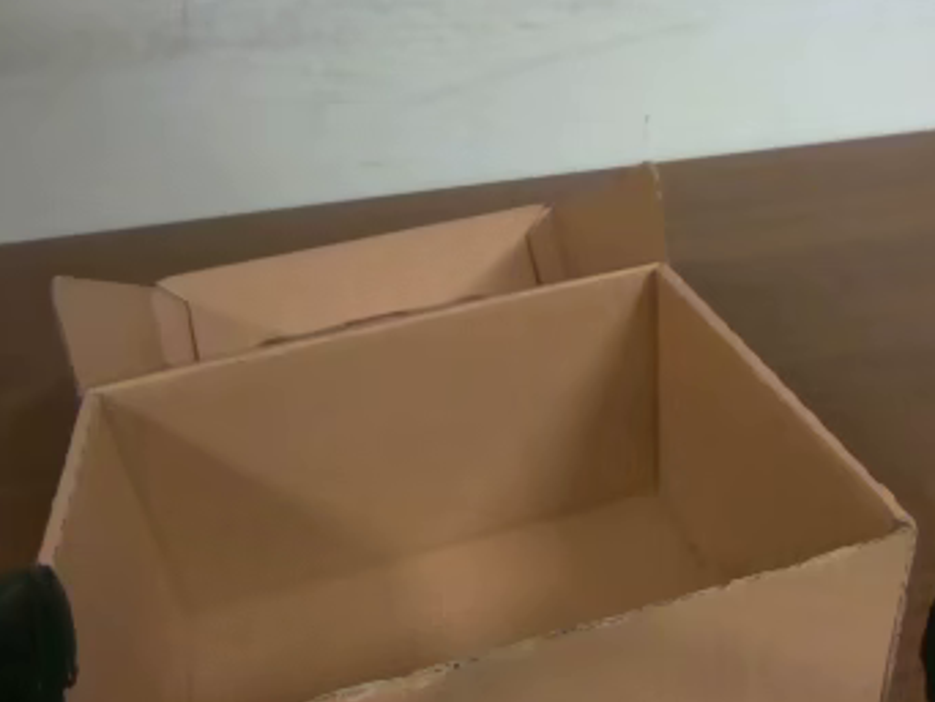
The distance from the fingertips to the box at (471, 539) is 24.8 centimeters.
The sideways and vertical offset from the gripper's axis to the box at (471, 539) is 1.6 centimeters left and 15.9 centimeters down.
